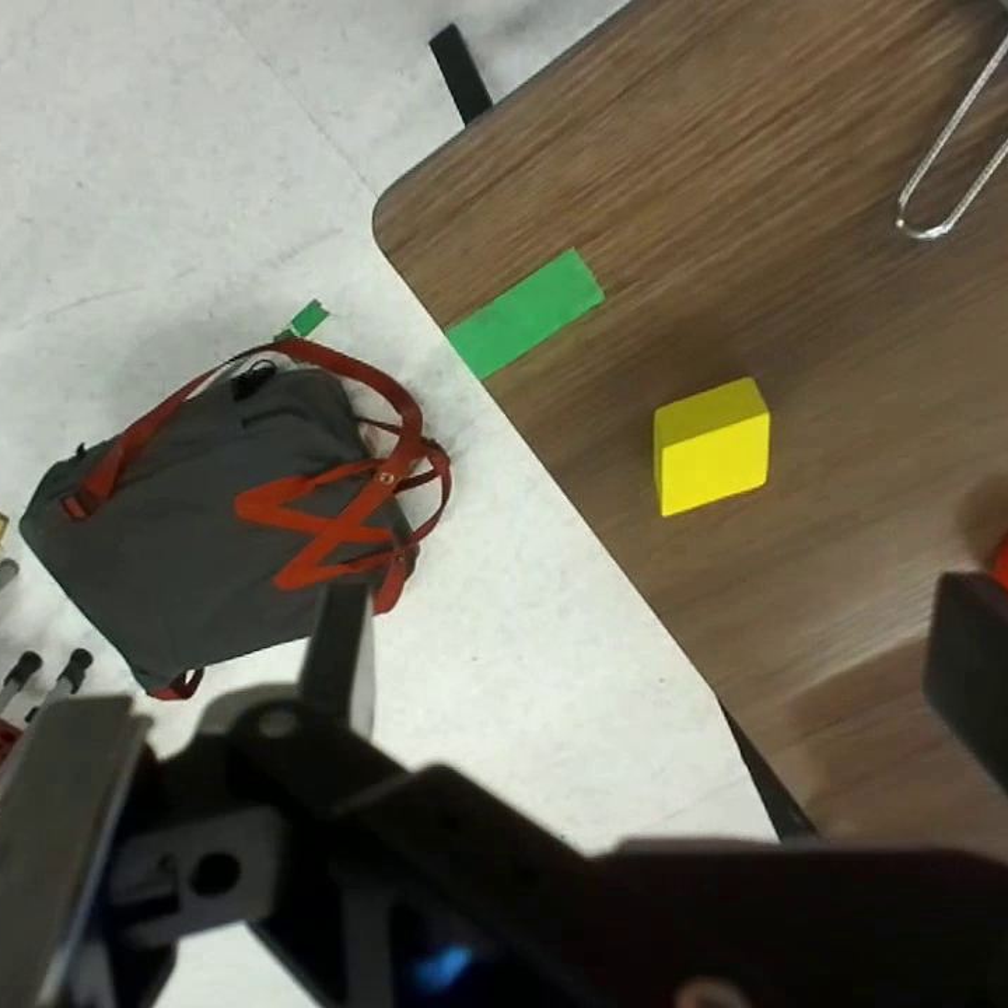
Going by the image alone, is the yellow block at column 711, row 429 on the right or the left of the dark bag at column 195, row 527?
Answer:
Right.
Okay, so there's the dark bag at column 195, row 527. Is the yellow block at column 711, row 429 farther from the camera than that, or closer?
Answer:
Closer.
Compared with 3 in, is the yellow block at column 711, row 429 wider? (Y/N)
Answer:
N.
